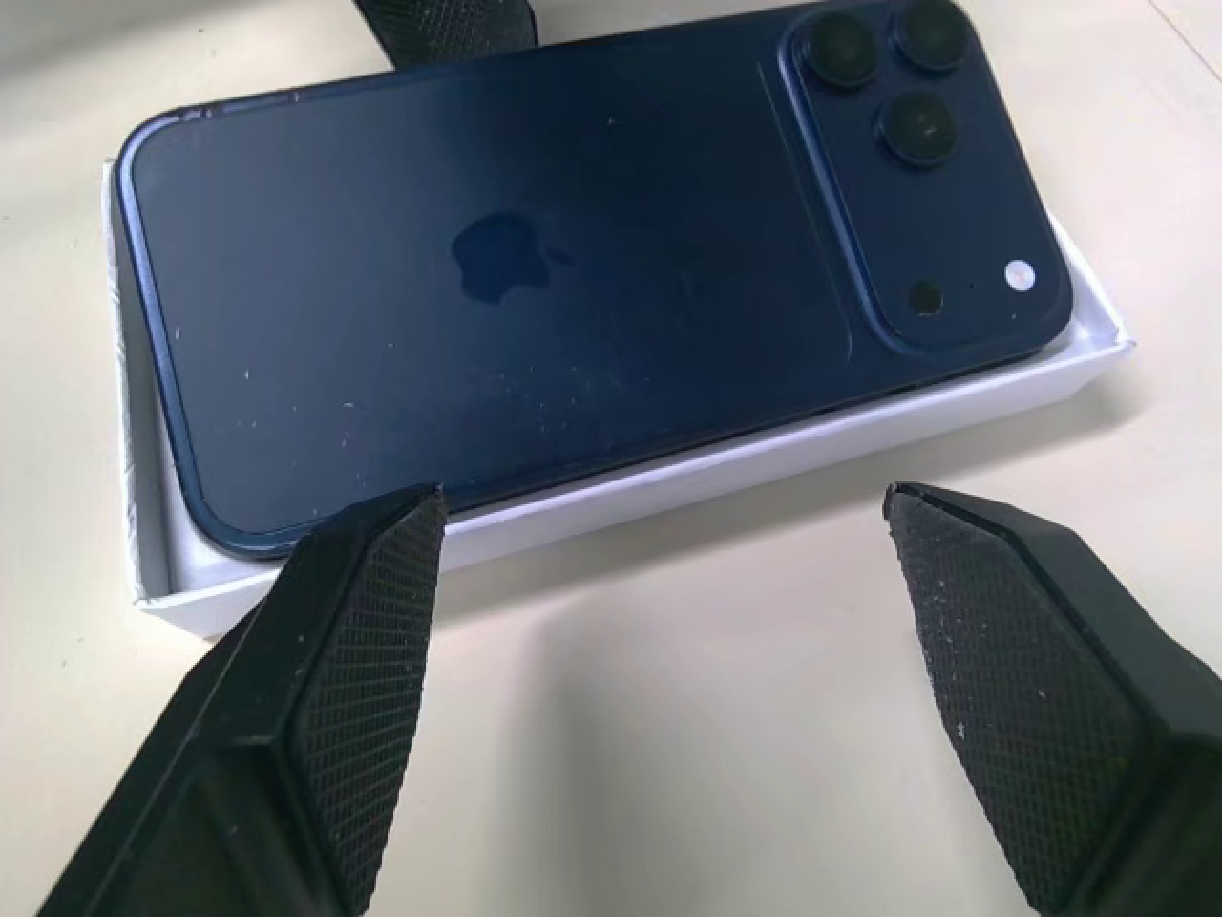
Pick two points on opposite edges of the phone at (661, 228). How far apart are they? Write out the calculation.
Physical size ≈ 16.5 cm
Edges: (153, 351), (1016, 143)
Size in the image = √((1016 − 153)² + (351 − 143)²) = 888 px
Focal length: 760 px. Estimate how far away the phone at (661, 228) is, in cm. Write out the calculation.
Distance = focal length × physical size / size in the image = 760 × 16.5 / 888 = 14.1 cm
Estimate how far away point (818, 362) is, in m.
0.135
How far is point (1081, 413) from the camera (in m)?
0.158
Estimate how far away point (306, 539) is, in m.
0.077
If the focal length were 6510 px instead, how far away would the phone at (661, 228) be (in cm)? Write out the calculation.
Distance = focal length × physical size / size in the image = 6510 × 16.5 / 888 = 121.0 cm
